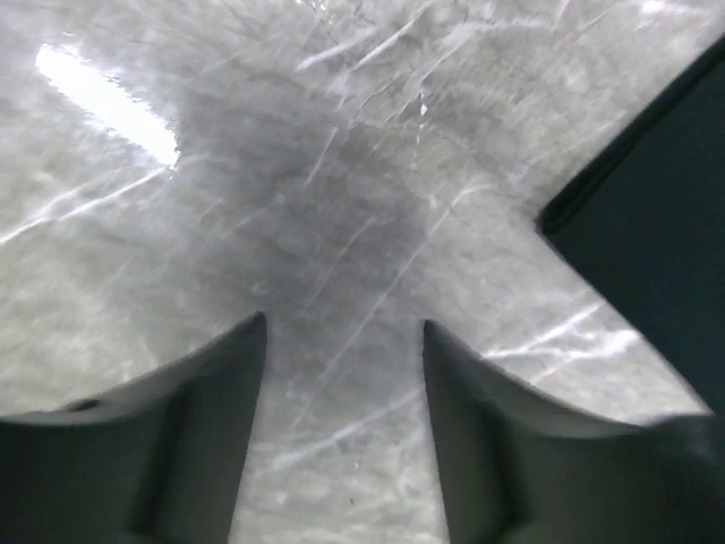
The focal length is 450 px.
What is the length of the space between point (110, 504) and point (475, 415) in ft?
0.191

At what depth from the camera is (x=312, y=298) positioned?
16.0cm

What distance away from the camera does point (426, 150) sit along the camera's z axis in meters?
0.143

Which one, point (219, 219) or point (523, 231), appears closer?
point (219, 219)

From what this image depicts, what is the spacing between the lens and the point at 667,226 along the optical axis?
0.570ft

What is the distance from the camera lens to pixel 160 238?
14.0 cm

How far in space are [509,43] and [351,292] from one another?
0.311 feet

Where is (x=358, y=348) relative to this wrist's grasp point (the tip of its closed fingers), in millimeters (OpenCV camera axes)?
(5, 11, 25)

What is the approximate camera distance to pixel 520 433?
0.057 meters

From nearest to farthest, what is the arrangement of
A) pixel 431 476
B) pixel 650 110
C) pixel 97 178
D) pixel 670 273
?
1. pixel 97 178
2. pixel 650 110
3. pixel 670 273
4. pixel 431 476

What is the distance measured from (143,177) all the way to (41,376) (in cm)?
8.5

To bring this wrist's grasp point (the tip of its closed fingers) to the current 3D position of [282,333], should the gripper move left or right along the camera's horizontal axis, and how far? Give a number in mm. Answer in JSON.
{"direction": "left", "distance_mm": 23}

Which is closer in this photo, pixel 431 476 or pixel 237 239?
pixel 237 239

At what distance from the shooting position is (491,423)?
68 millimetres

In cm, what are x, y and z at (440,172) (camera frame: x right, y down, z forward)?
(2.6, -3.4, 14.7)

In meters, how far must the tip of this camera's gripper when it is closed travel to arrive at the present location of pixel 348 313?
0.017

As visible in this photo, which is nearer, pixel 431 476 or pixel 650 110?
pixel 650 110

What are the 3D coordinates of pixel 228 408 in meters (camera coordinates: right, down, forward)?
(-0.032, 0.032, 0.106)

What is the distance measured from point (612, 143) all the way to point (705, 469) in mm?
150

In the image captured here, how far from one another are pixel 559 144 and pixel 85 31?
0.474 feet

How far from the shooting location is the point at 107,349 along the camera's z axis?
0.155m

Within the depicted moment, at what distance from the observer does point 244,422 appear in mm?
120

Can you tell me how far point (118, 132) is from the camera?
124mm

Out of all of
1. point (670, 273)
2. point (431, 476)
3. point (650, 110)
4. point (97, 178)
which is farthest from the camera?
point (431, 476)

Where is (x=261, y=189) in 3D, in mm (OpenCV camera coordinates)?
(-31, -27, 139)

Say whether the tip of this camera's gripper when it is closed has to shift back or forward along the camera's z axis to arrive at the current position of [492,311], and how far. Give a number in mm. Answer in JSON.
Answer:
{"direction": "forward", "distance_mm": 29}

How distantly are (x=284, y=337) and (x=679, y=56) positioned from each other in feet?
0.540
